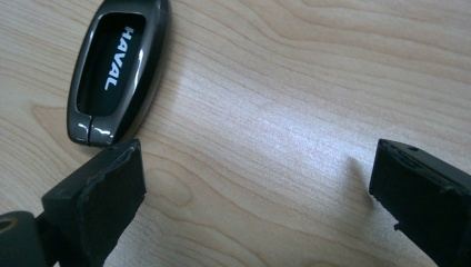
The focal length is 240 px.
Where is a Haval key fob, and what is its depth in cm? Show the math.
Pixel: (120, 60)
Edges: (77, 60), (158, 80)
Apparent size = sqrt((158 - 77)**2 + (80 - 60)**2) = 83 px
True size ~ 4.0 cm
Depth = focal length * true size / apparent size = 240 * 4.0 / 83 = 11.6 cm
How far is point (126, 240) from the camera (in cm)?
10.6
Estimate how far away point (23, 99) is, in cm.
13.3
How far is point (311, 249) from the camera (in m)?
0.098
